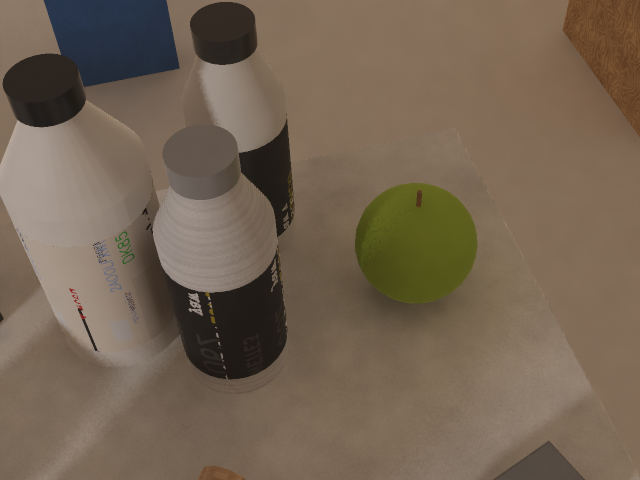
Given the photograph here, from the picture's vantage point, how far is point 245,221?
0.369 meters

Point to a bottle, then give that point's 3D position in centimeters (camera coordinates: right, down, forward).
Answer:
(221,263), at (-4.1, 1.0, 37.0)

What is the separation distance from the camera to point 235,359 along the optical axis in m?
0.424

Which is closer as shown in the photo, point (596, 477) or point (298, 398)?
point (596, 477)

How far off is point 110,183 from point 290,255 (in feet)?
0.498

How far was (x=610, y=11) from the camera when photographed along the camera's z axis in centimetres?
168.0

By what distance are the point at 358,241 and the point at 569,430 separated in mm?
139

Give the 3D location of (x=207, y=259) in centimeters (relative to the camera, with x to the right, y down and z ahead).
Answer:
(-4.7, 0.8, 36.9)

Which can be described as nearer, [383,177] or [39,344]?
[39,344]

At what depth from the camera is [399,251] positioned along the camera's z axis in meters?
0.441

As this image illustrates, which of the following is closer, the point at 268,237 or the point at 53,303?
the point at 268,237

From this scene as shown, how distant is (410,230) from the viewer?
44.1cm

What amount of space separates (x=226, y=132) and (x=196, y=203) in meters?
0.031

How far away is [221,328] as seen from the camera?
1.324 feet

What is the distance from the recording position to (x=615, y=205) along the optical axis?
157.5 cm

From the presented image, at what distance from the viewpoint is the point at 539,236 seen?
5.039 ft

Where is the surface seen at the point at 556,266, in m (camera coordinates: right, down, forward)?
(0.397, 0.044, 1.493)

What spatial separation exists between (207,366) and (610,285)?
3.810 ft
